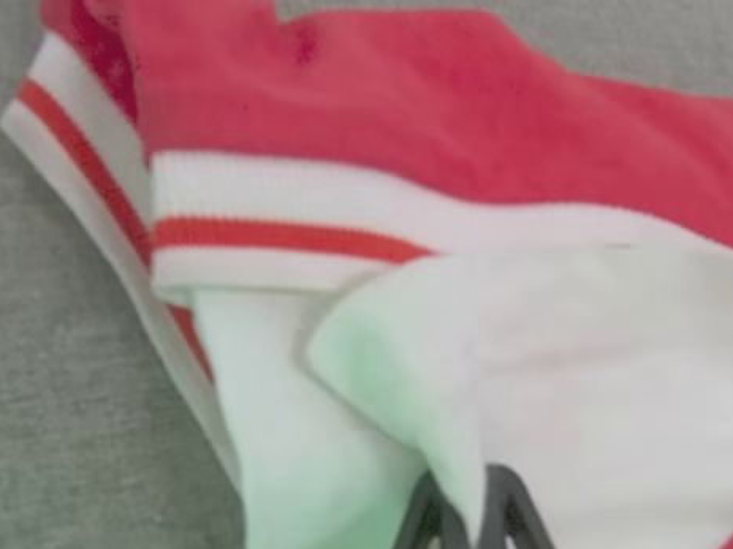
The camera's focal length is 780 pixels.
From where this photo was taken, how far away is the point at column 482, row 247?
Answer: Close to 128 mm.
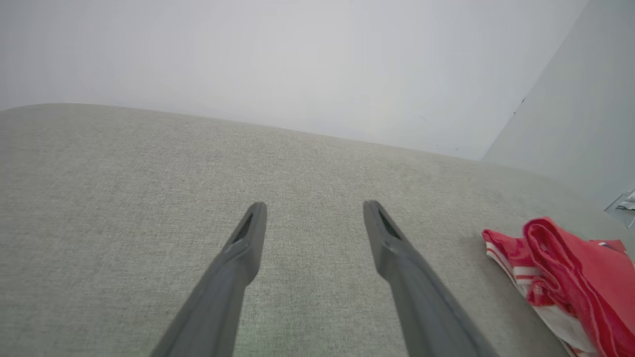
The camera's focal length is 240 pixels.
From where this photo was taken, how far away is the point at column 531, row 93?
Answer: Close to 634 mm.
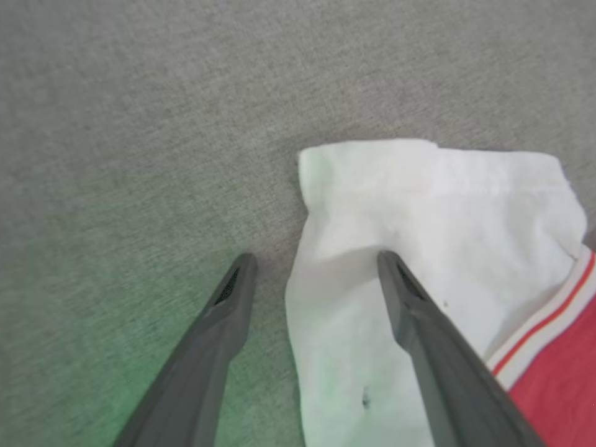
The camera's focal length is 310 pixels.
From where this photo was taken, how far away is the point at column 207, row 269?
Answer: Close to 119 mm.
